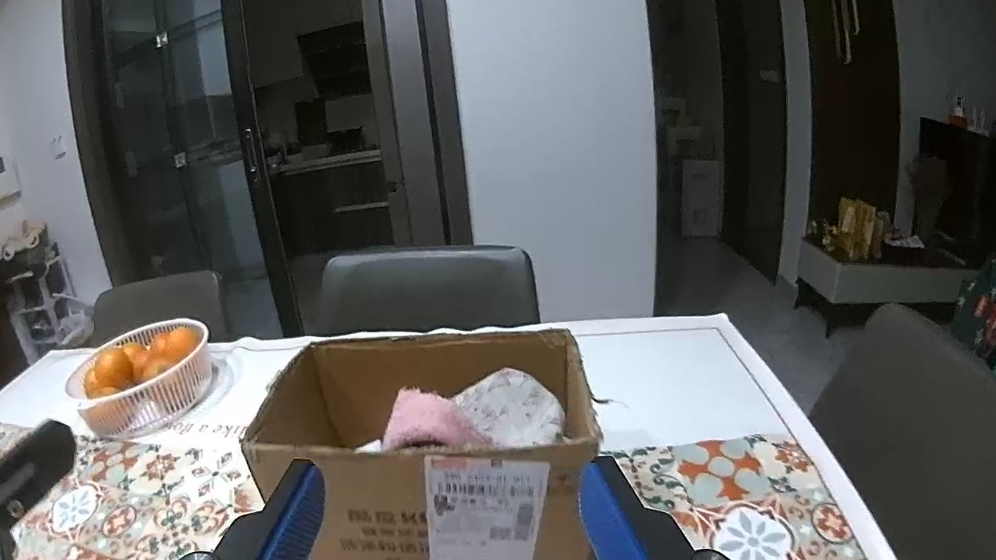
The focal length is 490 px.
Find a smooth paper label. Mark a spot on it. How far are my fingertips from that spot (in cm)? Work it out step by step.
Where the fingertips would meet: pixel (454, 471), depth ≈ 12.9 cm
Smooth paper label: pixel (488, 519), depth ≈ 30.5 cm
Forward = object depth - fingertip depth = 30.5 - 12.9 = 17.6 cm
Right of the fingertips ≈ 2.4 cm
Down from the fingertips ≈ 8.3 cm
Total distance = sqrt(forward^2 + right^2 + down^2) = sqrt(17.6^2 + 2.4^2 + 8.3^2) = 19.6 cm
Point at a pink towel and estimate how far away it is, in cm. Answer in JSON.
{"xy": [428, 421], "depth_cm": 32.0}
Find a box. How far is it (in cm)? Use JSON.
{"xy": [364, 417], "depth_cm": 45.7}
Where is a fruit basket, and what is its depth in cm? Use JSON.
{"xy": [144, 389], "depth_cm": 55.9}
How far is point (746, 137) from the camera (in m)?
2.642
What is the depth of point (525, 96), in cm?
131.1
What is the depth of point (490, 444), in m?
0.362
